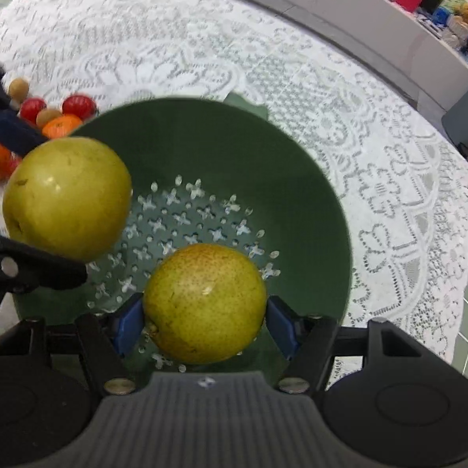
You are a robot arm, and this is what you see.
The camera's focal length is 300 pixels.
**Question:** Does the pear stretch wider than 3 centimetres? Answer yes or no.
**Answer:** yes

**Question:** Estimate how far from the lens the pear is.
**Answer:** 11.5 centimetres

